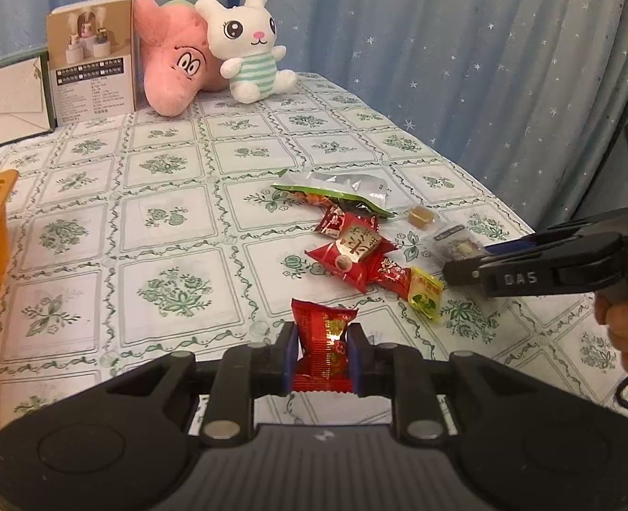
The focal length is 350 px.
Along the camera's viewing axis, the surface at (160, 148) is 36.5 centimetres out.
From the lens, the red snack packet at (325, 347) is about 13.7 centimetres away.
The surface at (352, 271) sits 24.2 centimetres from the camera.
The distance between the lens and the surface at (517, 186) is 100.0 centimetres.
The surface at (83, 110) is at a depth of 40.9 centimetres.
